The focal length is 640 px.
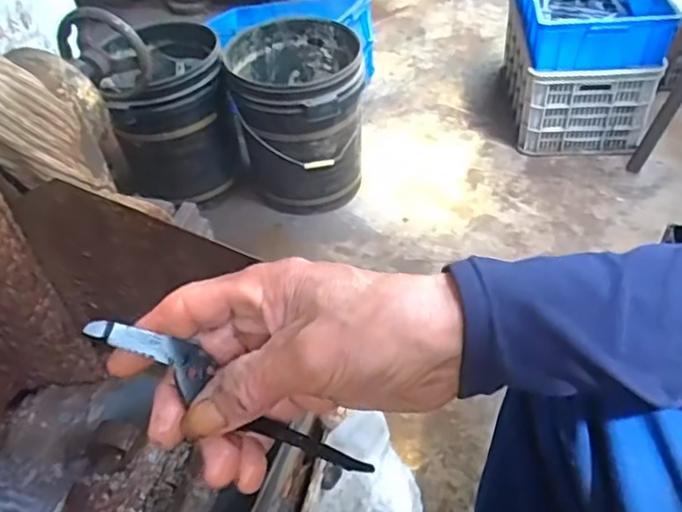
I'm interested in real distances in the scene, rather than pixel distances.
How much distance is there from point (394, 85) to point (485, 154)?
1.714ft

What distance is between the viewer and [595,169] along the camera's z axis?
1.918m

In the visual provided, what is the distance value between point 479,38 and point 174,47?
1327mm

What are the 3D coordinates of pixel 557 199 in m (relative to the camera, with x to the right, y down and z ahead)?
(0.625, -0.164, 1.828)

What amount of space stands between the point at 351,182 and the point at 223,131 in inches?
15.41

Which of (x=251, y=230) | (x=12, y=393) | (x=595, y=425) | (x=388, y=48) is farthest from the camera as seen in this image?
(x=388, y=48)

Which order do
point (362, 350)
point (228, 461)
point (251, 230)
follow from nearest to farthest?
1. point (362, 350)
2. point (228, 461)
3. point (251, 230)

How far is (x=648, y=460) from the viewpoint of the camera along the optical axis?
310mm

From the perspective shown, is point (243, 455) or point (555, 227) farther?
point (555, 227)

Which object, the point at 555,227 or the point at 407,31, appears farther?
the point at 407,31

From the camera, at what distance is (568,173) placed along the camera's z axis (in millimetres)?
1915

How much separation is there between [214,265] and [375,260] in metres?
1.236

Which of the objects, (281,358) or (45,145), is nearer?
(281,358)

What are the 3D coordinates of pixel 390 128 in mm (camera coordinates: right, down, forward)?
(173, -447, 2227)

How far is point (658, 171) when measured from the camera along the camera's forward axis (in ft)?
6.271

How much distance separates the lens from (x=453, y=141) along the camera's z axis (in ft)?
7.081

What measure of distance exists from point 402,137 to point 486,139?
28.8 centimetres

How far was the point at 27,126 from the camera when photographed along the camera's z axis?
485mm

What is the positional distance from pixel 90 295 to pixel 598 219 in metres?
1.529

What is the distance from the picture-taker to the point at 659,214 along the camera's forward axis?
1806mm

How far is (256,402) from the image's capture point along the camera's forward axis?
25.9 centimetres

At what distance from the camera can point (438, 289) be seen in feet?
0.862

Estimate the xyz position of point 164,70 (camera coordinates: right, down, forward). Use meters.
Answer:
(-0.535, -0.564, 1.941)
